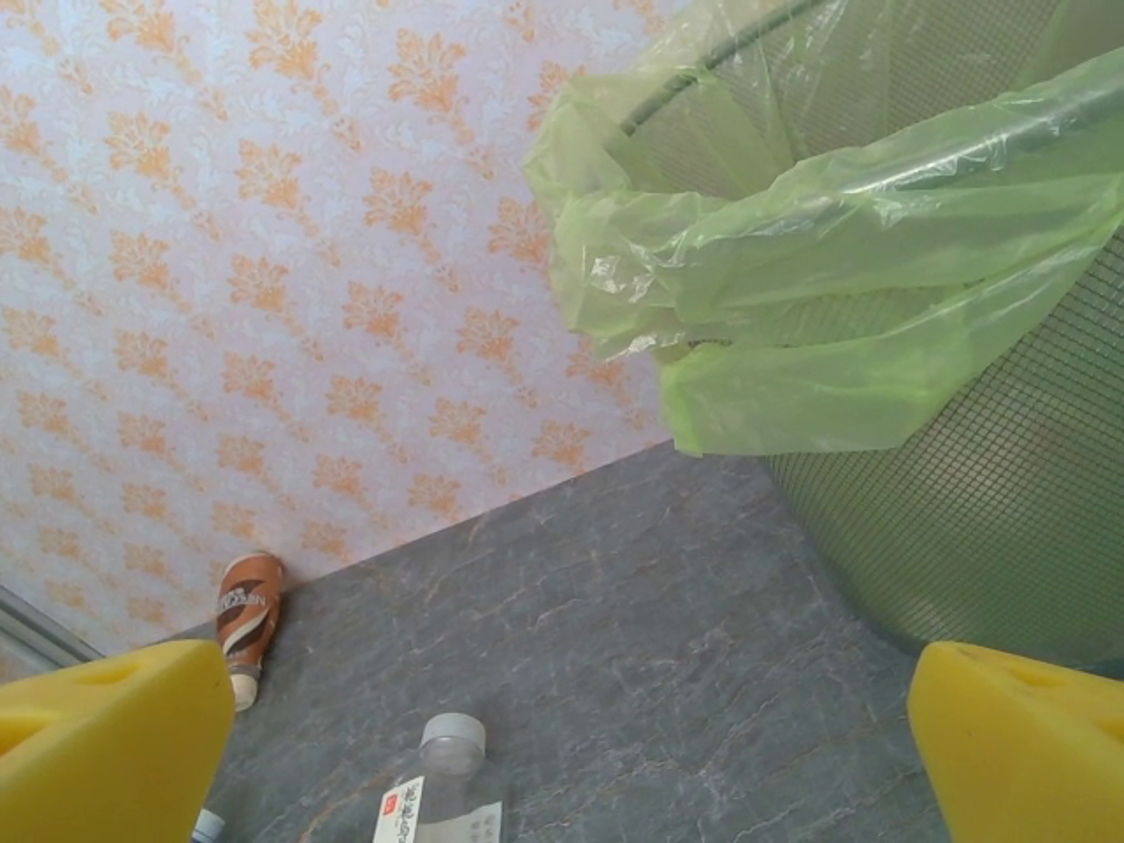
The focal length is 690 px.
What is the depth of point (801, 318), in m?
0.193
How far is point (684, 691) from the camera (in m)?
0.411
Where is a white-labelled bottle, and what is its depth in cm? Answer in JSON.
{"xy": [448, 773], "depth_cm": 44.7}
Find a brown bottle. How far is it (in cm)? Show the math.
Pixel: (248, 622)
Endpoints: (216, 625), (275, 635)
Span in pixels = sqrt((275 - 216)^2 + (635 - 625)^2) = 60 px
Actual span: about 5.5 cm
Depth = focal length * actual span / span in pixels = 690 * 5.5 / 60 = 63.2 cm
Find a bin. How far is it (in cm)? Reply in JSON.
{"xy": [984, 510], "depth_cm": 24.6}
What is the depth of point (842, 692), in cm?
36.2
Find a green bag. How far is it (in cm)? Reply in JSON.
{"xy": [791, 299], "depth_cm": 18.9}
